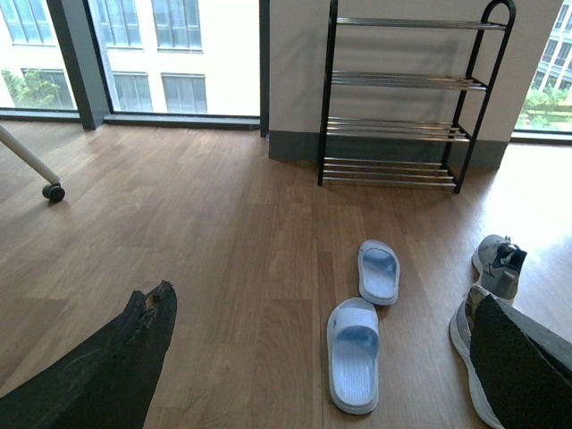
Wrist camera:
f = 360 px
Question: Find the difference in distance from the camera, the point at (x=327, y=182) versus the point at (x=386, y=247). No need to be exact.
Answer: About 0.37 metres.

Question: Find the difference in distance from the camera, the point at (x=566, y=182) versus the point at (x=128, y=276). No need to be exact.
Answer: About 0.47 metres.

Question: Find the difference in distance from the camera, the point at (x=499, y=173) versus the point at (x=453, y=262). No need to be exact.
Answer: About 0.44 metres.

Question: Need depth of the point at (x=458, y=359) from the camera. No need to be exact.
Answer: About 0.68 metres.

